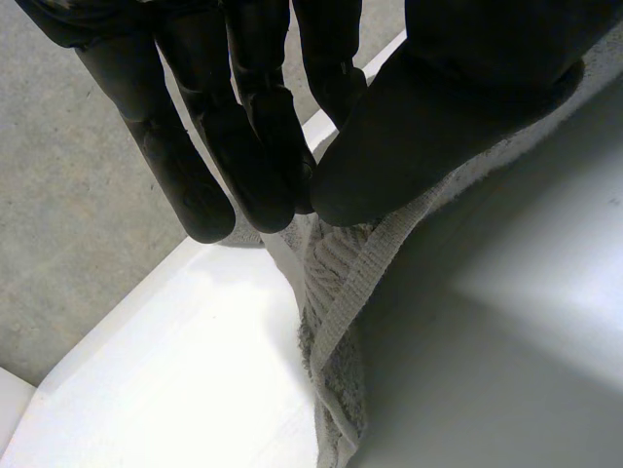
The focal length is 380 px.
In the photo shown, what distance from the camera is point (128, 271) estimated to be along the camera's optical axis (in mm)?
644

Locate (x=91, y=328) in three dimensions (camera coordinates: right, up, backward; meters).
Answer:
(-0.370, -0.152, -0.637)

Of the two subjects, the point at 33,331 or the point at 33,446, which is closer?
the point at 33,446

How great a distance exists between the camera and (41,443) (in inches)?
15.98

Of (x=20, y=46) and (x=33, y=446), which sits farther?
(x=20, y=46)

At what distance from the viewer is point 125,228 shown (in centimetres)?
63.0

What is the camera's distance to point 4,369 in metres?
0.58

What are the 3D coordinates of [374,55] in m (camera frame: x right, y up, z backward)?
(0.122, 0.359, -0.750)

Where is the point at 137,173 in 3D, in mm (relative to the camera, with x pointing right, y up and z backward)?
(-286, 105, -623)

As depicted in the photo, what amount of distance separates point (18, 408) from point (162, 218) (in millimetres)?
337

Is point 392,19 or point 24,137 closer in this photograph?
point 24,137

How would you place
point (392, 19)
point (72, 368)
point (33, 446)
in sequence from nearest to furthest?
point (33, 446)
point (72, 368)
point (392, 19)

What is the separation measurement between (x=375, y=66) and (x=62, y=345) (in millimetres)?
731

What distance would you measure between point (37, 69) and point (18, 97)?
49mm

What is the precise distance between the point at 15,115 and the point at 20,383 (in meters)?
0.40

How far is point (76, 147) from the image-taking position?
584 millimetres

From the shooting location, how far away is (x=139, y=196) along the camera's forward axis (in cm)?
63.0

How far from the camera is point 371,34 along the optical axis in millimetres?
741

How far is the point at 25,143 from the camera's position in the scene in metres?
0.56

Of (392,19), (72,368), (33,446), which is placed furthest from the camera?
(392,19)

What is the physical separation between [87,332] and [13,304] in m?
0.11

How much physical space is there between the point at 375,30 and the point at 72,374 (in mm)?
775

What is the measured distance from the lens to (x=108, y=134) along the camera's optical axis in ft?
1.96
